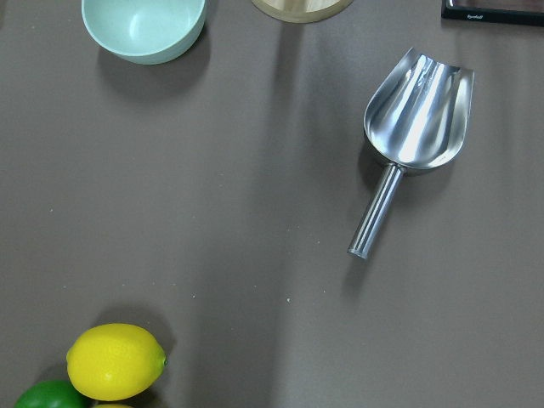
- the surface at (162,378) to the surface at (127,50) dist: 359 mm
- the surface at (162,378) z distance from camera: 398 mm
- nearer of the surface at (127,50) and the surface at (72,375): the surface at (72,375)
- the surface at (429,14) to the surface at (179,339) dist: 448 mm
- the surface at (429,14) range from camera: 443 mm
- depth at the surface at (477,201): 403 mm
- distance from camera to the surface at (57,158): 450 mm
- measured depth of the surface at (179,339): 403 mm
